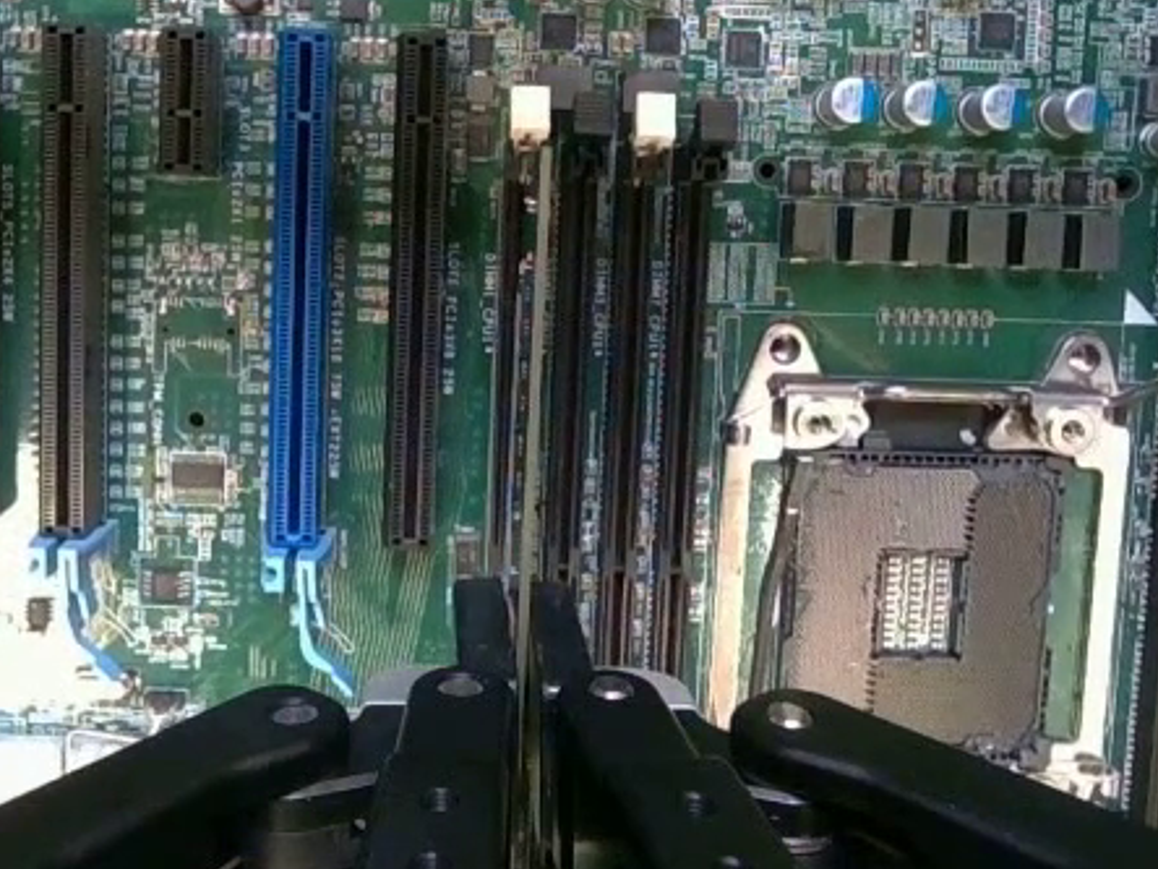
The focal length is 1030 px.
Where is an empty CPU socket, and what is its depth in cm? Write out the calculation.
Pixel: (919, 564)
Edge pixels: (719, 520), (1118, 557)
Size in the image = sqrt((1118 - 719)**2 + (557 - 520)**2) = 401 px
Actual size ~ 7.6 cm
Depth = focal length * actual size / size in the image = 1030 * 7.6 / 401 = 19.5 cm
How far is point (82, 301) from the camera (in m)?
0.180
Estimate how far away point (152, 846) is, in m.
0.084
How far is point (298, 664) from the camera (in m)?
0.192
